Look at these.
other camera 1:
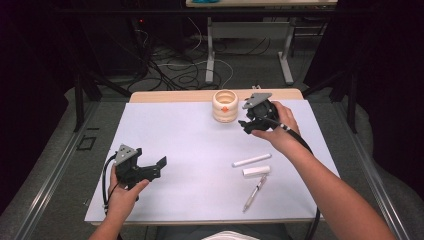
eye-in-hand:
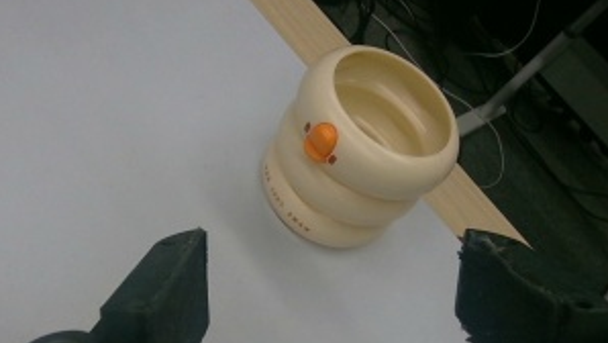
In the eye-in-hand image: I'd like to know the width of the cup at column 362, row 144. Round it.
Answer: Roughly 9cm
